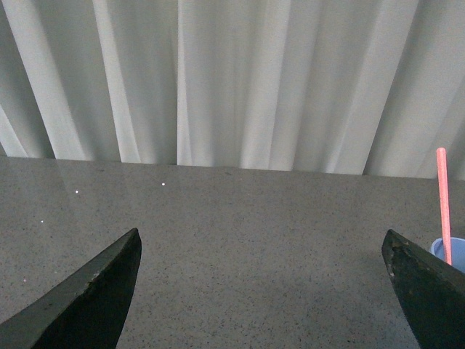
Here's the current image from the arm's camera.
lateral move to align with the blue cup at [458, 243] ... 268 millimeters to the right
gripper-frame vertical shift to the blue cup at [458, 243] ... 175 millimeters down
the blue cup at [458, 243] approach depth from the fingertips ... 186 millimeters
